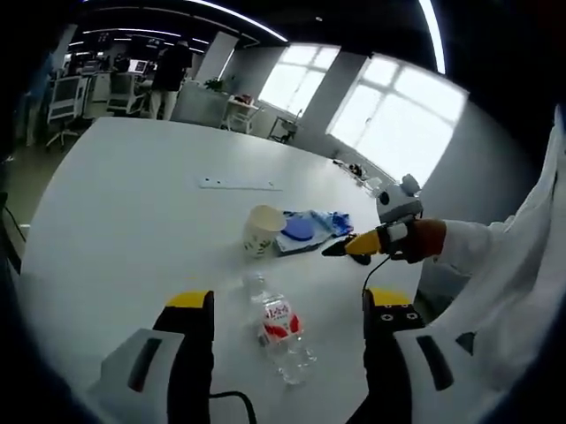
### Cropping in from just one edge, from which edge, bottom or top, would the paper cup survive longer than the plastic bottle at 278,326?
bottom

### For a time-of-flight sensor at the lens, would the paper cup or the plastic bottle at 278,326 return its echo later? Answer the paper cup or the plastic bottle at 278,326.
the paper cup

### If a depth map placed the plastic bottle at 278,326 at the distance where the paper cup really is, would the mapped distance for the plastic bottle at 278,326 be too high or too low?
too high

